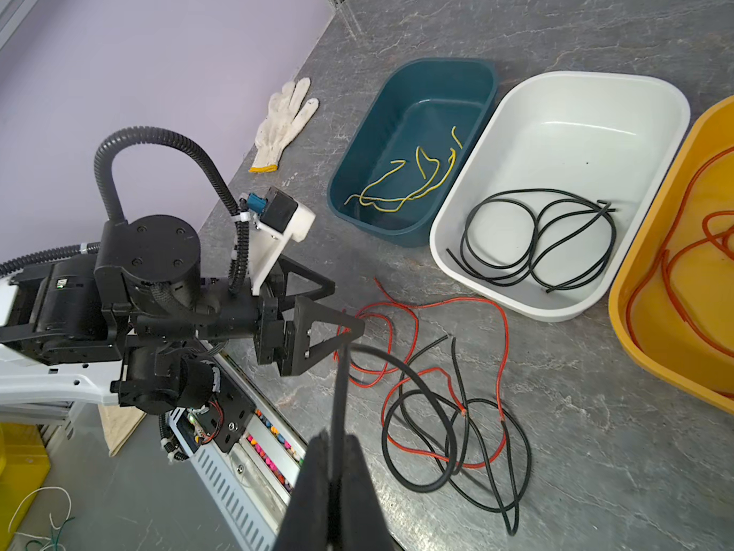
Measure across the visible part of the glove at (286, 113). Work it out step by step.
True size ≈ 21.3 cm
Opposite edges: (249, 169), (309, 79)
Apparent size = √((309 − 249)² + (169 − 79)²) = 108 px
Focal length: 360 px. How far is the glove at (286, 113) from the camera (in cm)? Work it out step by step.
Distance = focal length × true size ÷ apparent size = 360 × 21.3 ÷ 108 = 71.0 cm
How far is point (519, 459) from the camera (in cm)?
33.1
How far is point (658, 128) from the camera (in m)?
0.351
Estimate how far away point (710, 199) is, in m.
0.329
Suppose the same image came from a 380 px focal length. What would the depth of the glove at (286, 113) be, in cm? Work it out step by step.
Distance = focal length × true size ÷ apparent size = 380 × 21.3 ÷ 108 = 74.9 cm
